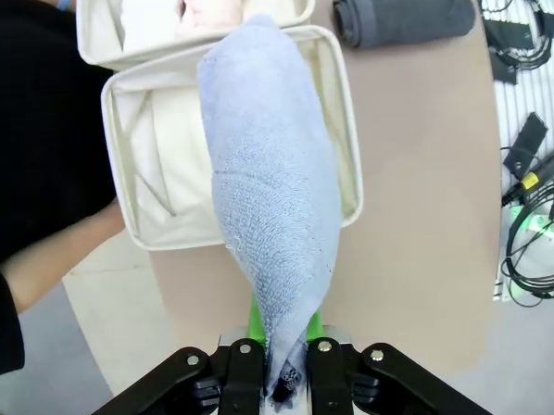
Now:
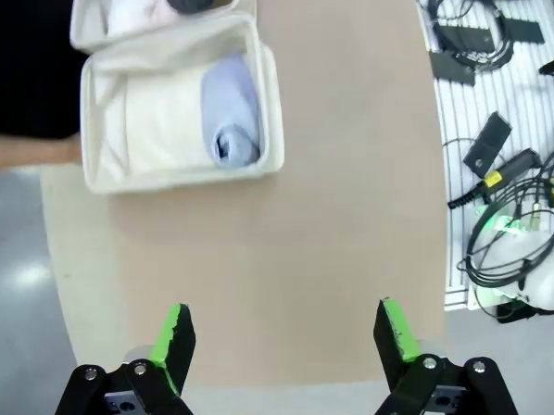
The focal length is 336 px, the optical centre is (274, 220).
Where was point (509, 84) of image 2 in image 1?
[546, 83]
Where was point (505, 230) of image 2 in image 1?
[542, 232]
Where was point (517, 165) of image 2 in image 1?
[552, 166]
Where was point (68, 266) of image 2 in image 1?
hidden
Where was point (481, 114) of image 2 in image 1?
[520, 114]
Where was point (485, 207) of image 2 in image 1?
[521, 208]
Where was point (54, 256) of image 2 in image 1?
hidden
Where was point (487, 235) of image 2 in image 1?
[522, 236]
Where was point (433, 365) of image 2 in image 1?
on the gripper
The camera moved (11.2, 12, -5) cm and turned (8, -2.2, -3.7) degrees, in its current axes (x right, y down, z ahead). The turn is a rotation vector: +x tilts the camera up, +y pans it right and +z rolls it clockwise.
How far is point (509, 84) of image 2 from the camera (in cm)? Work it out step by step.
Same point in image 1: (546, 83)
Lens distortion: too large to triangulate
Depth ≈ 60.1 cm
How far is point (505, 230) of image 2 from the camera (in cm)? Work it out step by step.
Same point in image 1: (542, 232)
Lens distortion: too large to triangulate
Depth ≈ 57.9 cm
